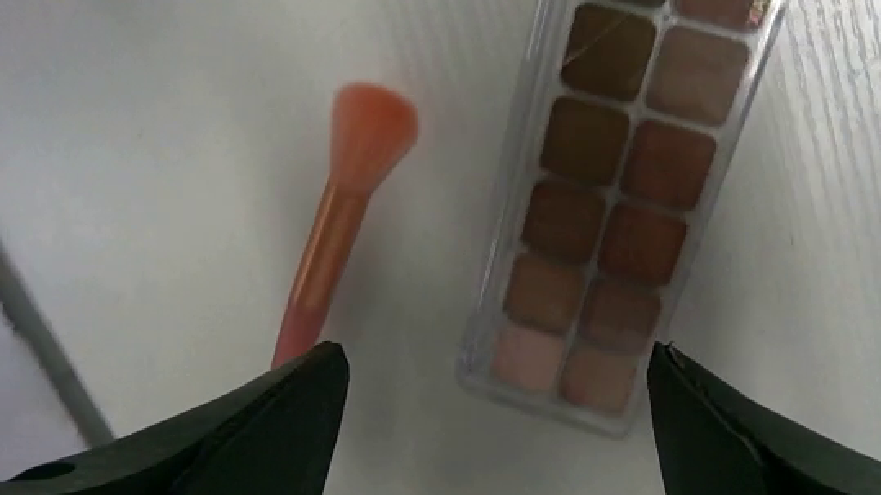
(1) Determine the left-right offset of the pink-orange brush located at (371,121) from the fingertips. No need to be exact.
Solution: Left: 3 cm
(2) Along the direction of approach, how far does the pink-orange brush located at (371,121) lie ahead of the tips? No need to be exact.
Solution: Approx. 5 cm
